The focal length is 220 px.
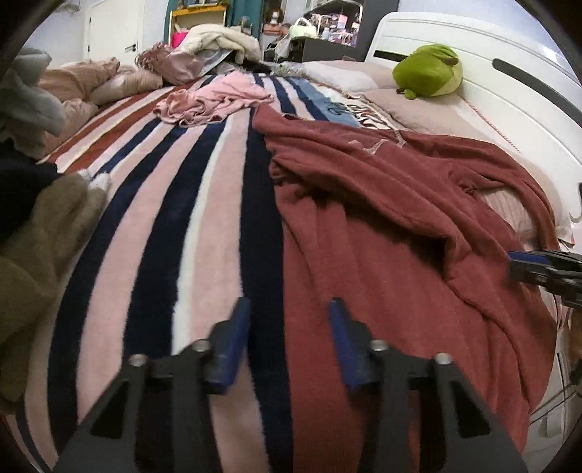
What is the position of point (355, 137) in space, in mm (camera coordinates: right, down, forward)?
(103, -169, 310)

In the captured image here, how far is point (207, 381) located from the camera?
0.063 metres

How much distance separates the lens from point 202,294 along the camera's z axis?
0.122 metres

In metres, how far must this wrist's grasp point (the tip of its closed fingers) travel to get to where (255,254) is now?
0.040

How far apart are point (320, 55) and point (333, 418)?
5.047ft

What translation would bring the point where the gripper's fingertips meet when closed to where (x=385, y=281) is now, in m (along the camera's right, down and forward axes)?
(0.062, -0.011, 0.004)

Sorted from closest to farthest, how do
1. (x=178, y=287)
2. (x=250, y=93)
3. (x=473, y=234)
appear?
(x=178, y=287) < (x=473, y=234) < (x=250, y=93)

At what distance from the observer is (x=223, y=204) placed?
178 mm

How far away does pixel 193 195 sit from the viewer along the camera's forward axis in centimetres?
18.2

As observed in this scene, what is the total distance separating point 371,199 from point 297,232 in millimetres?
60

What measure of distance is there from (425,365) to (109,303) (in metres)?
0.171

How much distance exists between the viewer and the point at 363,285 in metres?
0.131

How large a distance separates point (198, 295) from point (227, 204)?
8.5 centimetres

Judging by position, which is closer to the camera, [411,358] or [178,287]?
[411,358]

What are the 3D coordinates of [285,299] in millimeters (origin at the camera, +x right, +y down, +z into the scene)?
(-3, 31, 126)

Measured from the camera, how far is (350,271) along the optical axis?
0.441 ft

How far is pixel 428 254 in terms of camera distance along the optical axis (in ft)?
0.510

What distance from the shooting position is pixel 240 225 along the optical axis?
0.538ft

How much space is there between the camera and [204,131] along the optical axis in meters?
0.296

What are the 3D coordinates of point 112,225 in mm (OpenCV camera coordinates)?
(-152, -17, 145)

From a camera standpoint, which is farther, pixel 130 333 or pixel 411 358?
pixel 130 333

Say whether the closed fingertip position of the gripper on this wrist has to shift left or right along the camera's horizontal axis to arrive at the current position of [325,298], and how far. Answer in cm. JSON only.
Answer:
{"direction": "right", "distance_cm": 2.0}

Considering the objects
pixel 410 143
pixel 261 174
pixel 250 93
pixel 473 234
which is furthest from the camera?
pixel 250 93

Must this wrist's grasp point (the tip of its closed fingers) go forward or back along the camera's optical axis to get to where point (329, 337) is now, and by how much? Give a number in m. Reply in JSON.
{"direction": "back", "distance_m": 0.021}

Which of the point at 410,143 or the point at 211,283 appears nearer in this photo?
the point at 211,283

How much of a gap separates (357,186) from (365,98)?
64.1 centimetres

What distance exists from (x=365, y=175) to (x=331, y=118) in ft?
1.052
